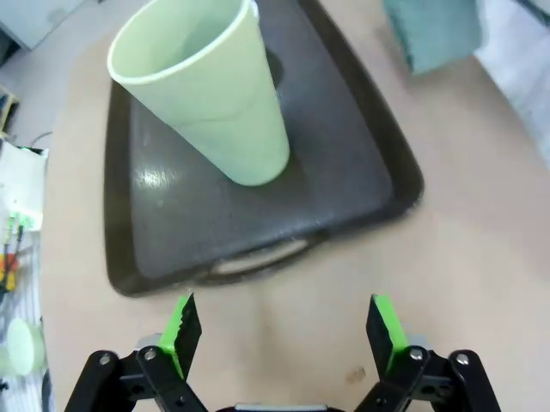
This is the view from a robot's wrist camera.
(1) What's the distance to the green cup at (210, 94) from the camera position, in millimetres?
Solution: 150 mm
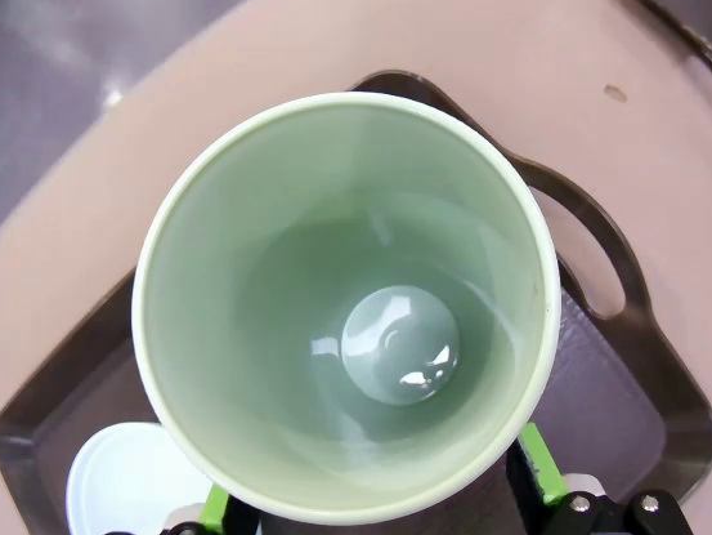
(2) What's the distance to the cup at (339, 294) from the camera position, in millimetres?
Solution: 167 mm
